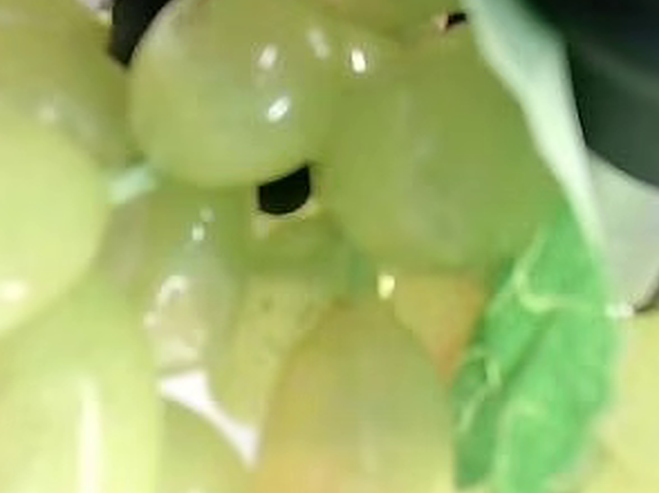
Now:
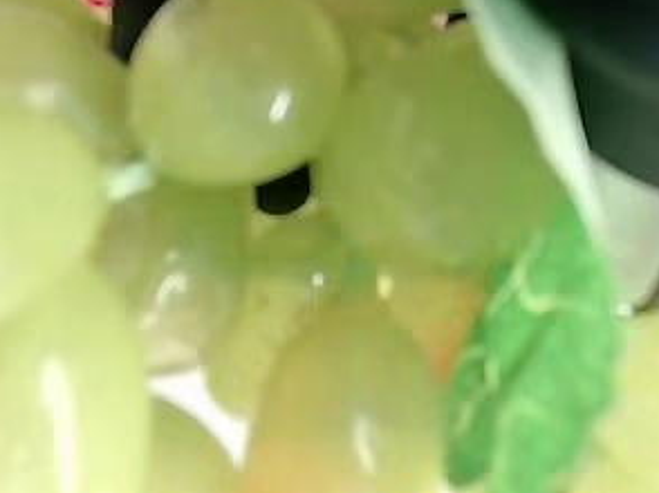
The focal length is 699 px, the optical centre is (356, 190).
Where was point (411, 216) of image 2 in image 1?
moved
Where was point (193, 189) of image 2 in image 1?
moved
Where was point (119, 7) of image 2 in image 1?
on the gripper
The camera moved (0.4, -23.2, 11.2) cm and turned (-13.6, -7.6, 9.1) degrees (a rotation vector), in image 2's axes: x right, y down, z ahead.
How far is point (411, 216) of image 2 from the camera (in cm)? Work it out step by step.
Match in image 1: it moved, so can't triangulate
Depth ≈ 9.4 cm
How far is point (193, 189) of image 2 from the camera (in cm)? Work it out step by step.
Match in image 1: it moved, so can't triangulate
Depth ≈ 10.3 cm
